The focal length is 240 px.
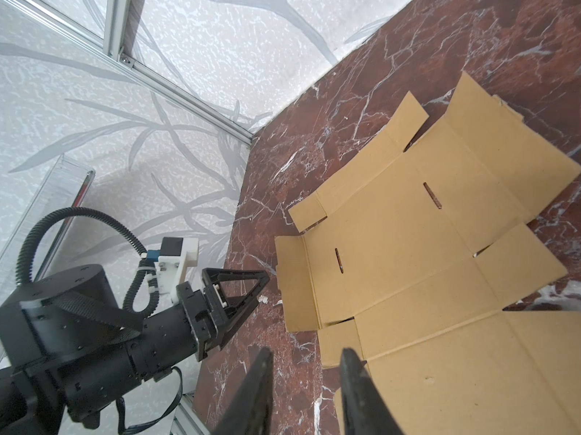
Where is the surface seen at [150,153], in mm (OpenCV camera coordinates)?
(-373, -162, 683)

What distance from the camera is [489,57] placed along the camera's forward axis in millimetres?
268

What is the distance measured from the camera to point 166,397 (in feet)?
2.024

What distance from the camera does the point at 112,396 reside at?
0.773 ft

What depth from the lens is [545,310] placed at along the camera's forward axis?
0.176m

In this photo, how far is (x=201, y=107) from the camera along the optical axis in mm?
760

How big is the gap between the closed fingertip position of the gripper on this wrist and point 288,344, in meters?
0.318

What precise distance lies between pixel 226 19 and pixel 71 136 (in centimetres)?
42.8

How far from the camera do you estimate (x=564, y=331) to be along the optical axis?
165mm

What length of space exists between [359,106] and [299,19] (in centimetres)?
23.6

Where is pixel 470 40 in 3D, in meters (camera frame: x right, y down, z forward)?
(0.224, -0.206, 0.294)

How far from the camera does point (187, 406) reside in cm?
58.4

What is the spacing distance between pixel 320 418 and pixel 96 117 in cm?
75.5

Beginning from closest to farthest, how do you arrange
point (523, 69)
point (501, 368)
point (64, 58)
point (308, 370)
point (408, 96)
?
1. point (501, 368)
2. point (523, 69)
3. point (408, 96)
4. point (308, 370)
5. point (64, 58)

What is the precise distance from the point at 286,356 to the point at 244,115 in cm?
65.8

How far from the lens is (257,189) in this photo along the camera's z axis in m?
0.650

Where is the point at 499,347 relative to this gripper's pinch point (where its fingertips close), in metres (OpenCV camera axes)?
(0.166, 0.048, 0.096)

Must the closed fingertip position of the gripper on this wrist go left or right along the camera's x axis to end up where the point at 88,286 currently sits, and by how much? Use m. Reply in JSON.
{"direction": "left", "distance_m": 0.178}

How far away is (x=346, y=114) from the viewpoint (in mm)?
447

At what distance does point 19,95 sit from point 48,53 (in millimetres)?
115

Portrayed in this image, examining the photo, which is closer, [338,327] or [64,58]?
[338,327]

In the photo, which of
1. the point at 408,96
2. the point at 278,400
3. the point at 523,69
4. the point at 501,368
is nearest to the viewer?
the point at 501,368

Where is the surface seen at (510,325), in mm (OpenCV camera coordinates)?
(178, 82, 188)

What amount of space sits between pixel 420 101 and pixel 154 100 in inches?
27.24

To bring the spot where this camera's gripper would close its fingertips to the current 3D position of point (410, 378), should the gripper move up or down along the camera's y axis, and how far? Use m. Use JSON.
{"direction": "down", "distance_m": 0.097}

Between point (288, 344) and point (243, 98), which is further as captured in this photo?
point (243, 98)

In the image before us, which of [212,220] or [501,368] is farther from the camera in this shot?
[212,220]
